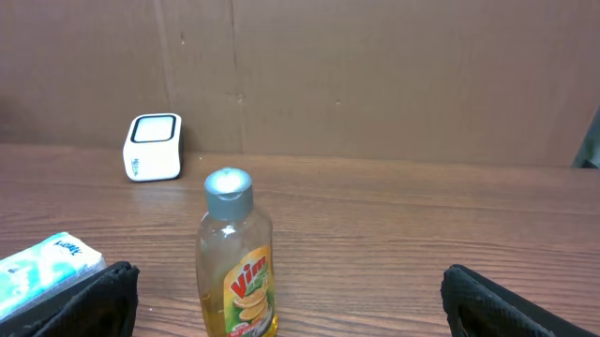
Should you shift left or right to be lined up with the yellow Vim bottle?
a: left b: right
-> a
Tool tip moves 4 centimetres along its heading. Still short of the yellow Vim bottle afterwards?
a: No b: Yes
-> b
